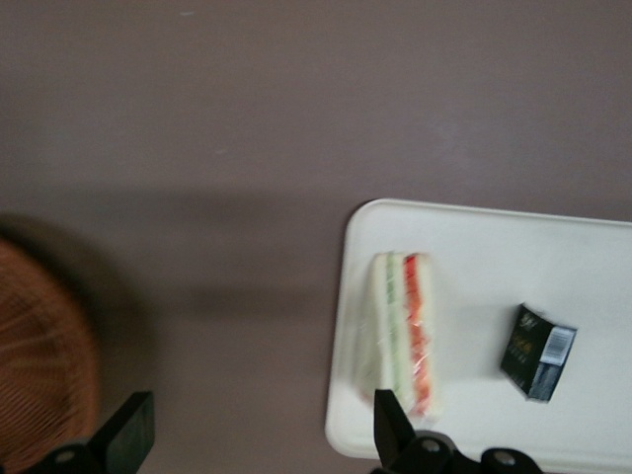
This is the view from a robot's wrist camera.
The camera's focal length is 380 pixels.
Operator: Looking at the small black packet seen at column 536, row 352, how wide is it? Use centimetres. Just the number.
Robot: 5.3
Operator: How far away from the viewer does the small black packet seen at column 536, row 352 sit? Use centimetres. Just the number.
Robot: 34.1
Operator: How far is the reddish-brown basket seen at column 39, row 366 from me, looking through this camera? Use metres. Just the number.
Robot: 0.367
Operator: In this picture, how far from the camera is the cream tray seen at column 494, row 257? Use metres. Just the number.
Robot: 0.370
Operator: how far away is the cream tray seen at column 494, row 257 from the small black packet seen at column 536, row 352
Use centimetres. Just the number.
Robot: 9.2
